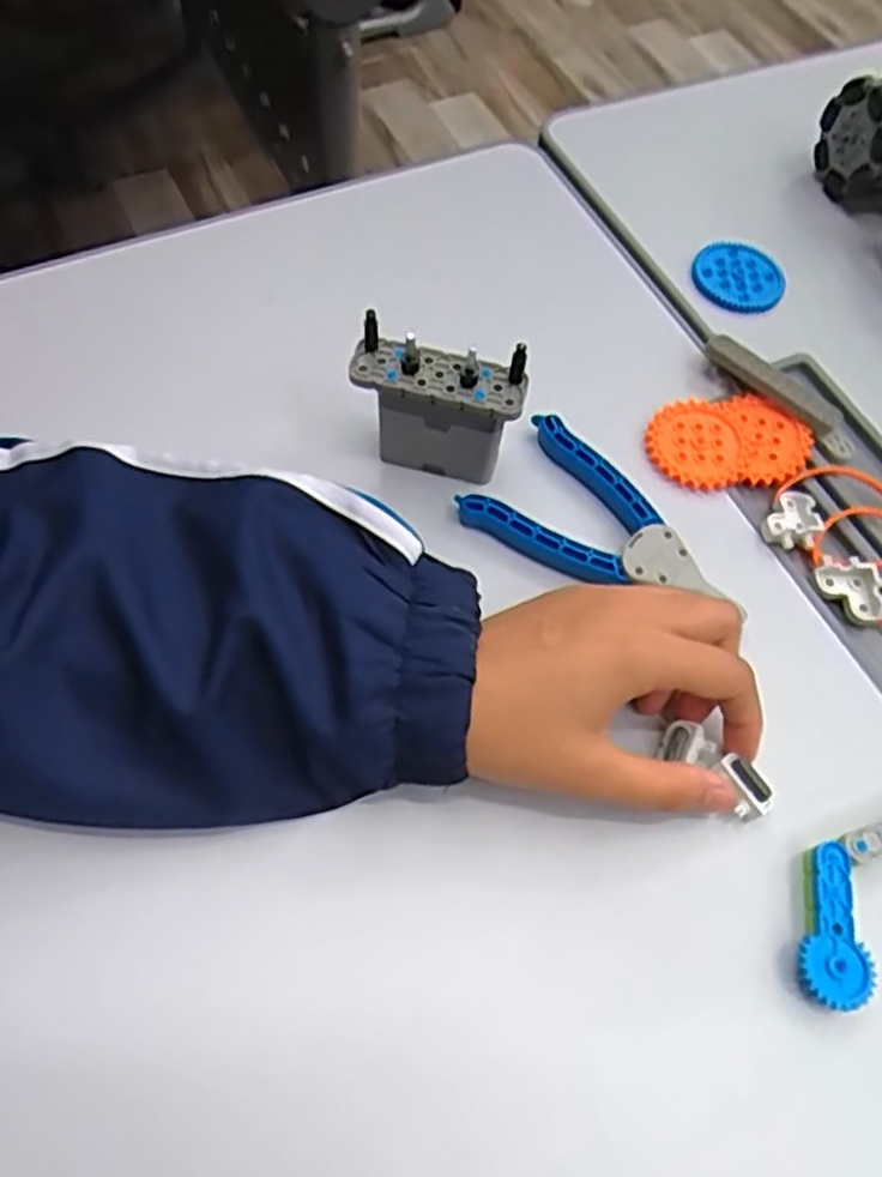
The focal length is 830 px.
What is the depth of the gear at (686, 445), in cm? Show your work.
Edge pixels: (644, 446), (740, 446)
Real size ≈ 4.7 cm
Size in the image = 740 − 644 = 96 px
Distance from the camera = focal length × real size ÷ size in the image = 830 × 4.7 ÷ 96 = 40.6 cm
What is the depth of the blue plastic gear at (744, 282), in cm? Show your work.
Edge pixels: (690, 277), (785, 277)
Real size ≈ 5.3 cm
Size in the image = 785 − 690 = 95 px
Distance from the camera = focal length × real size ÷ size in the image = 830 × 5.3 ÷ 95 = 46.3 cm
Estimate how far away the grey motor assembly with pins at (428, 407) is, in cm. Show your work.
Edge pixels: (349, 372), (523, 410)
Real size ≈ 7.9 cm
Size in the image = √((523 − 349)² + (410 − 372)²) = 178 px
Distance from the camera = focal length × real size ÷ size in the image = 830 × 7.9 ÷ 178 = 36.8 cm
